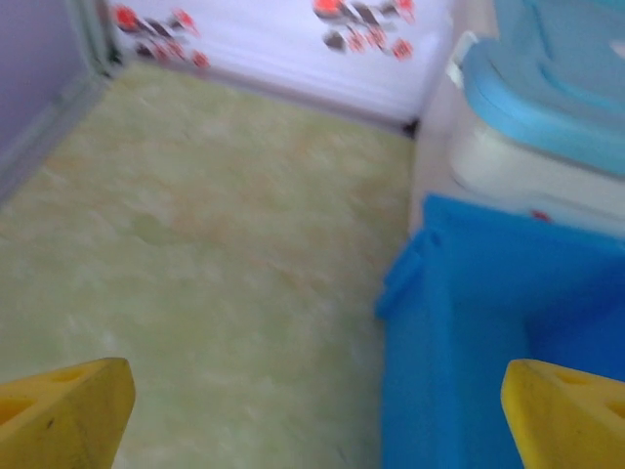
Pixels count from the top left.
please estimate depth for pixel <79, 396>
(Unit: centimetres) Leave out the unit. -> 7.3
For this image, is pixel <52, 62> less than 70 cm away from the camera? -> yes
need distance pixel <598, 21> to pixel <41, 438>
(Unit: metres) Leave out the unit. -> 0.403
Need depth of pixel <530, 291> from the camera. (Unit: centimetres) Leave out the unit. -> 30.4
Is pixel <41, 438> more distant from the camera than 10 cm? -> no
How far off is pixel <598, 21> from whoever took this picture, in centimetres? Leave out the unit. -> 29.3
